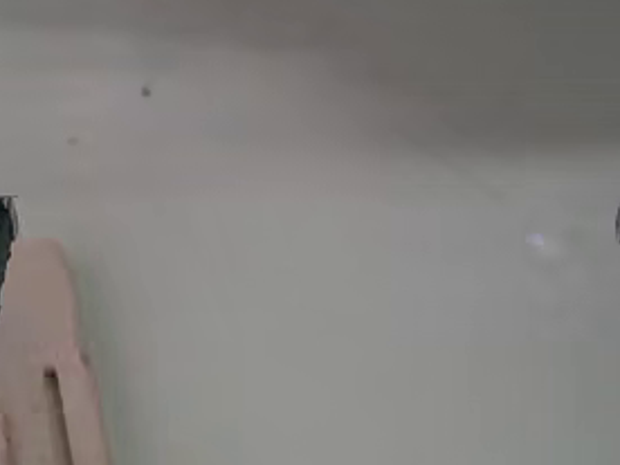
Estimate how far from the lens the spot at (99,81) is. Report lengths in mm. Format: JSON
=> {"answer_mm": 232}
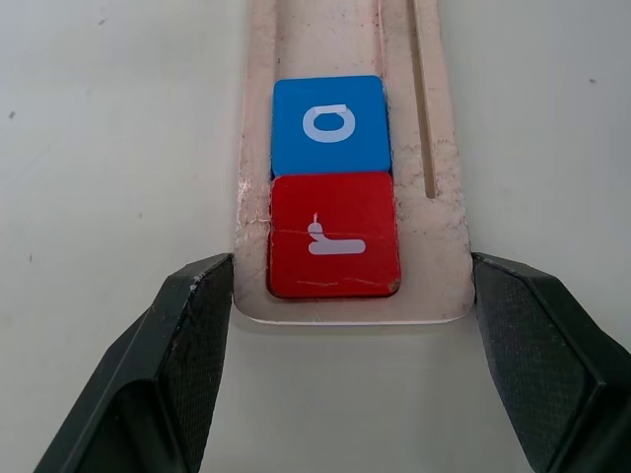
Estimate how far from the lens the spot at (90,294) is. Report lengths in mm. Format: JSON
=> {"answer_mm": 99}
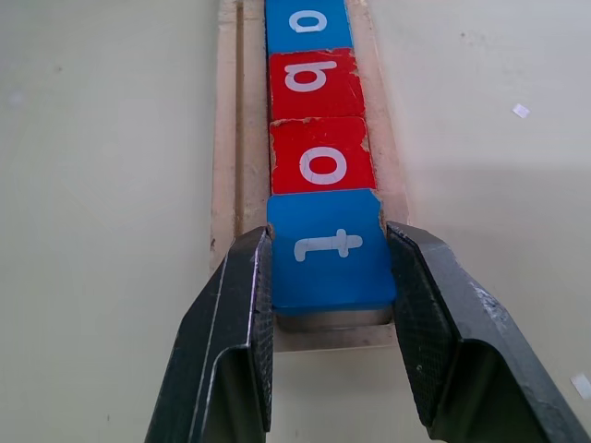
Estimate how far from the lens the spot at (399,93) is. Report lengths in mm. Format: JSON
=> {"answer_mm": 135}
